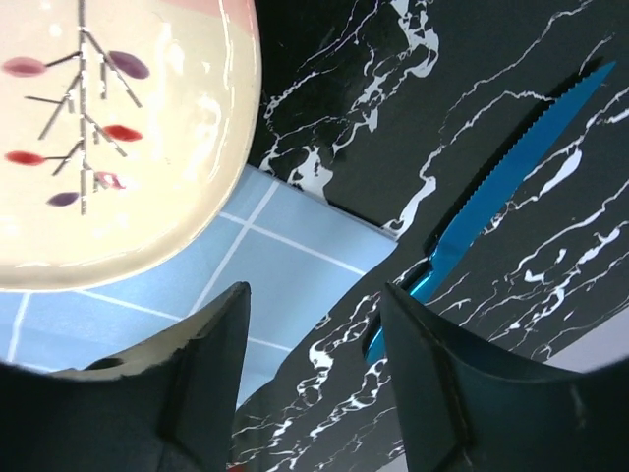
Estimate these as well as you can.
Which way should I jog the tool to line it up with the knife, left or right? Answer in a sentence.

I'm going with right.

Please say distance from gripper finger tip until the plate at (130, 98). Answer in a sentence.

I'd put it at 0.098 meters.

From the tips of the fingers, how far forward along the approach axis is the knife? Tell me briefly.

0.064 meters from the fingertips.

